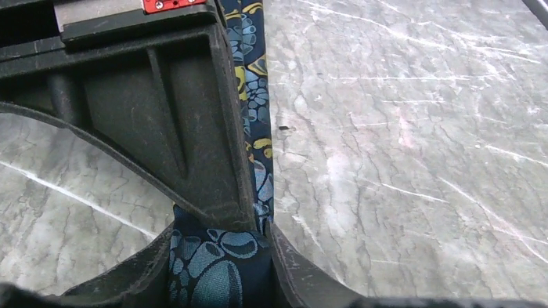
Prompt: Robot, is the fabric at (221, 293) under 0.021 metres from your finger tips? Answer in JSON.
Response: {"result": false}

